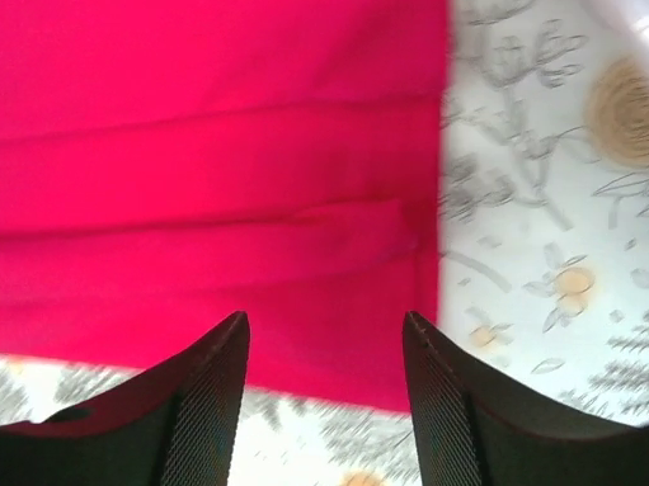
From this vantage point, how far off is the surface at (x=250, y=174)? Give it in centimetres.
I'd estimate 20.7 centimetres.
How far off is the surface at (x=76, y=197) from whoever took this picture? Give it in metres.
Close to 0.233 metres.
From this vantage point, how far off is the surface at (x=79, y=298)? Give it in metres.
The camera is 0.254 metres from the surface at (x=79, y=298).
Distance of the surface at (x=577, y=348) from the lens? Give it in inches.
Looks like 7.8 inches.
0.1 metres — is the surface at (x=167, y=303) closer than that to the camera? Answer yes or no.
no
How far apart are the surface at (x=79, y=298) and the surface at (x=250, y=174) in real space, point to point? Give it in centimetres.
It's about 12.0 centimetres.
